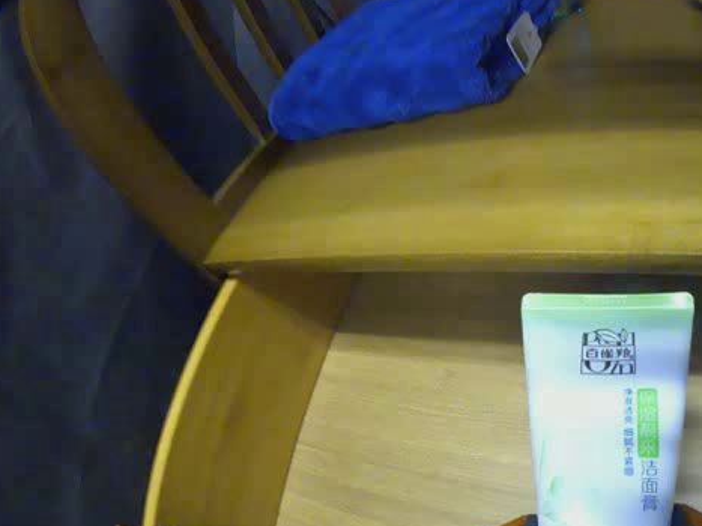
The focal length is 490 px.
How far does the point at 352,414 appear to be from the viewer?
33.1cm

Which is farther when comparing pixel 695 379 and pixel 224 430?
pixel 224 430

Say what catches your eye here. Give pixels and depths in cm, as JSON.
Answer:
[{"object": "plush blue towel", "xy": [411, 53], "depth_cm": 26.0}, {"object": "smooth white-and-green plastic tube", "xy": [606, 472], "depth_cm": 9.6}]

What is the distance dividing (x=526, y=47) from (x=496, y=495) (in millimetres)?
313

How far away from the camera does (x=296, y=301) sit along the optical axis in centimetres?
35.5

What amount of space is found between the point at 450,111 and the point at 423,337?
171 millimetres

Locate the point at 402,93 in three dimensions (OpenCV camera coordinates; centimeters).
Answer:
(2.0, -10.9, 27.0)

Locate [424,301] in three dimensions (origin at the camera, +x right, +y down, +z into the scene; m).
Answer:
(0.054, 0.032, 0.357)

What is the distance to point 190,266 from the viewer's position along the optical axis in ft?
1.04

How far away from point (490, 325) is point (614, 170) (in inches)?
6.20

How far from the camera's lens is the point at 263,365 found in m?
0.33

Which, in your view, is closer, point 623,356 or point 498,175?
point 623,356

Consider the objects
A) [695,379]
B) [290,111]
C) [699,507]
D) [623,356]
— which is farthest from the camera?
[290,111]

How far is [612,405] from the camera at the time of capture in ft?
0.33

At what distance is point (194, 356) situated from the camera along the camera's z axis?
29.4cm

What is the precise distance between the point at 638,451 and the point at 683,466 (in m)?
0.15

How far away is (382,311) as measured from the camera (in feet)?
1.22

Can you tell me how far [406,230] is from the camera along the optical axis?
8.95 inches
